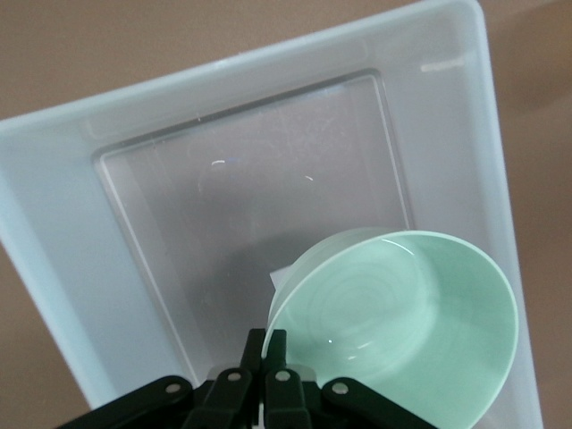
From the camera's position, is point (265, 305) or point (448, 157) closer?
point (448, 157)

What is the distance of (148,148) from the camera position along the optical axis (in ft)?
0.807

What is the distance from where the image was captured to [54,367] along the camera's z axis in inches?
10.54

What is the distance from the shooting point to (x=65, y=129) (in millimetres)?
166

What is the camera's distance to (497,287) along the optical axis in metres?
0.154

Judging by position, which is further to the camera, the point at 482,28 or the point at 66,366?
the point at 66,366

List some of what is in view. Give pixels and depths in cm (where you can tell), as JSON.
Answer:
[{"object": "clear bin", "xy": [54, 232]}, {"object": "bowl", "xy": [402, 322], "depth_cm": 19.7}]

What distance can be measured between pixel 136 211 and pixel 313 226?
0.134 metres

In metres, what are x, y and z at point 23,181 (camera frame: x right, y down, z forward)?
(-0.126, -0.017, 0.163)

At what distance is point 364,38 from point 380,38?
1.3 centimetres

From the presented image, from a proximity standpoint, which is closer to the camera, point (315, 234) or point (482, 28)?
point (482, 28)

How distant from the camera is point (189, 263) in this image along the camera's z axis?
267 millimetres

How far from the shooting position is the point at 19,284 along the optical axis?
0.832ft

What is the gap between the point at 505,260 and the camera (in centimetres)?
19.7

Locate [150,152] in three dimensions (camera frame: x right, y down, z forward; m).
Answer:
(-0.099, -0.047, 0.247)

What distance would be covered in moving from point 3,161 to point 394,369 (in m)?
0.220

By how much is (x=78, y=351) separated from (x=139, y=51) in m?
0.192

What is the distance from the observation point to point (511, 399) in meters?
0.229
